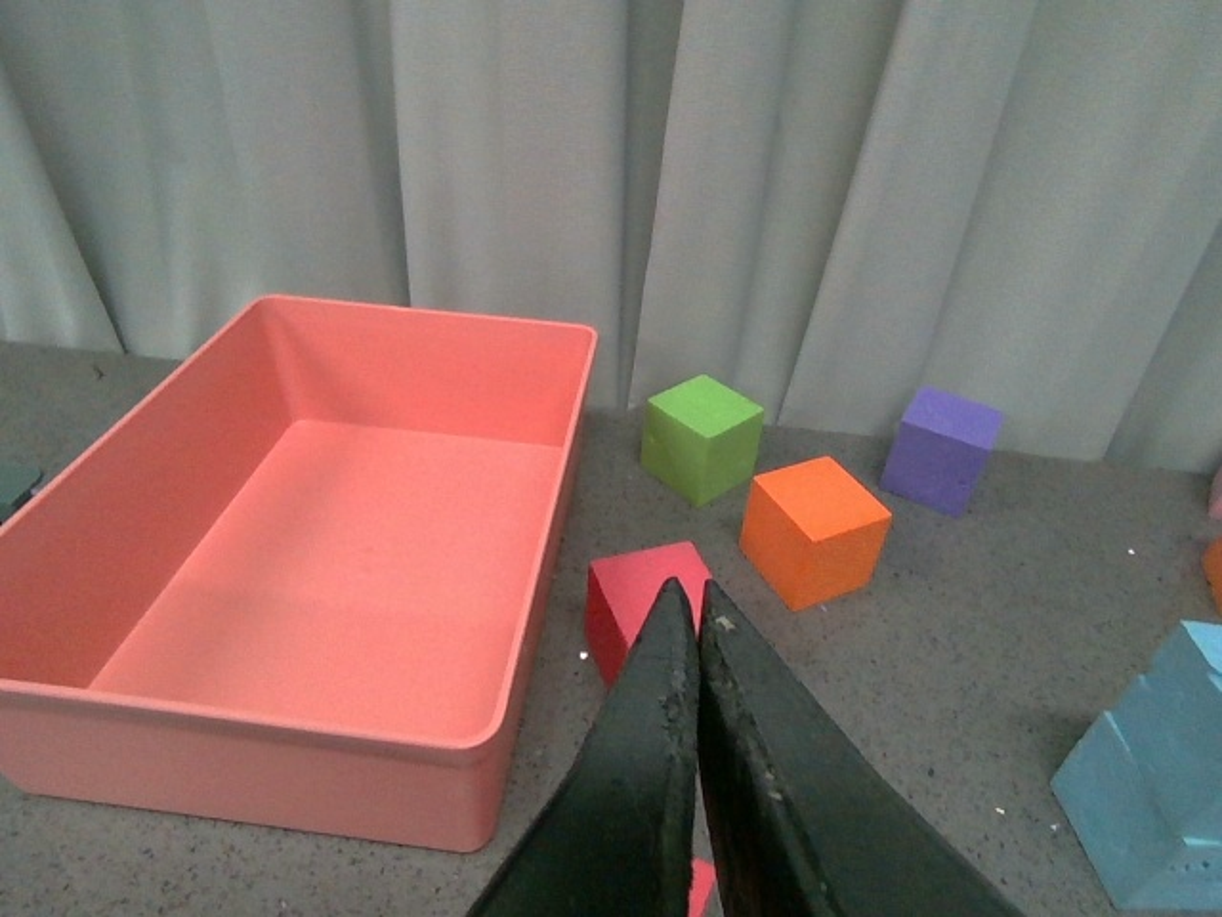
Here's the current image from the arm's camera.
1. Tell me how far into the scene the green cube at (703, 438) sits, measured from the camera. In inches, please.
20
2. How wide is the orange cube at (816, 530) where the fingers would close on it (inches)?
3
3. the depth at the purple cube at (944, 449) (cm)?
54
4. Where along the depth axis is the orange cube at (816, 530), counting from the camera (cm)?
44
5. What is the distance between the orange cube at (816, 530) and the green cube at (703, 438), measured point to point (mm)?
111
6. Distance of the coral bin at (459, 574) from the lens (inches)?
19
